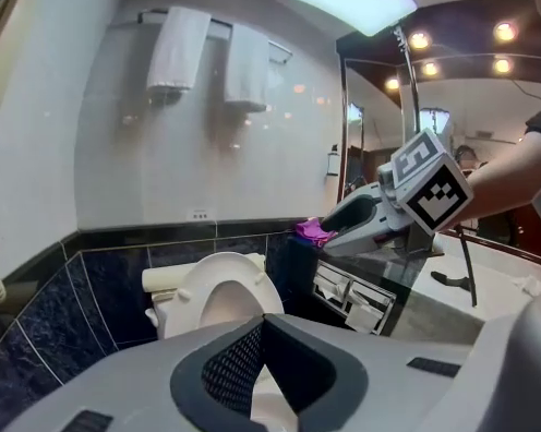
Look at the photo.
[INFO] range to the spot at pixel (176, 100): 42.8 cm
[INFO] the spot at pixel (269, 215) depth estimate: 69.7 cm
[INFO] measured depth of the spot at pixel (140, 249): 43.4 cm
